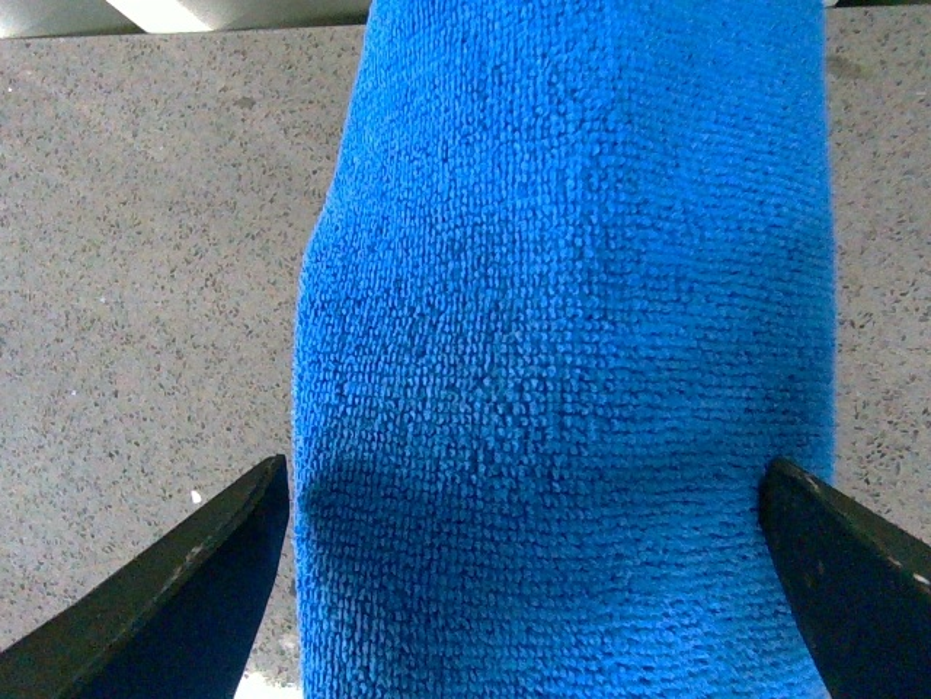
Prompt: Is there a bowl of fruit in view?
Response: No, there is not.

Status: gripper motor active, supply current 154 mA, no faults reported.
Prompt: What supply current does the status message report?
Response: The status message reports a supply current of 154 mA.

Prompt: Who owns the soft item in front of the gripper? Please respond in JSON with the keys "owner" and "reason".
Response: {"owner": null, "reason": "Ownership cannot be determined from the photo."}

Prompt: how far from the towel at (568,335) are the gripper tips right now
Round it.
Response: 3 centimeters.

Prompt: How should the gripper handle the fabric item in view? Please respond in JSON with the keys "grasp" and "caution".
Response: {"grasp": "Pinch a fold or edge of the fabric between the fingers and lift slowly.", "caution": "The material is soft and flexible, so it may droop or shift while being moved."}

